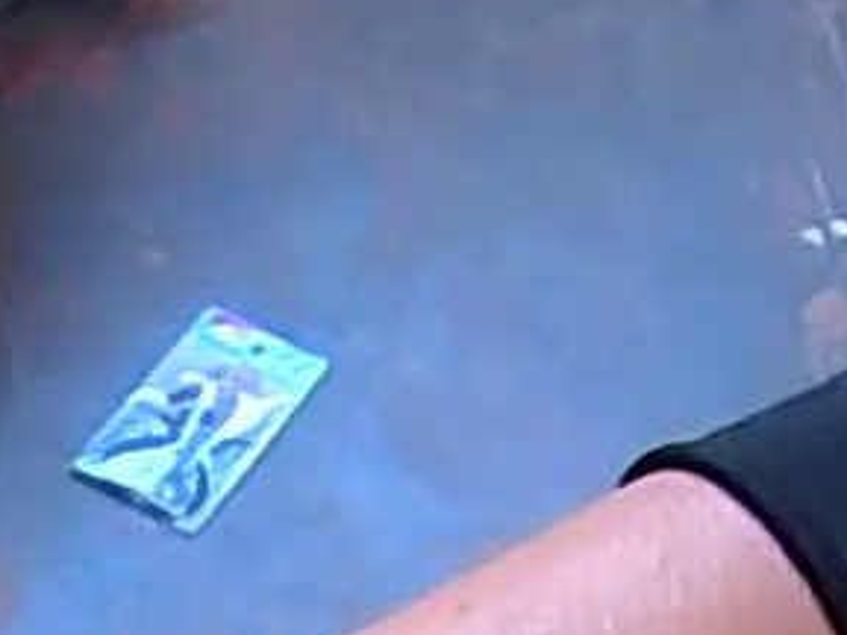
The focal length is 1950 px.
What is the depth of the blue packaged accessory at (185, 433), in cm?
103.3
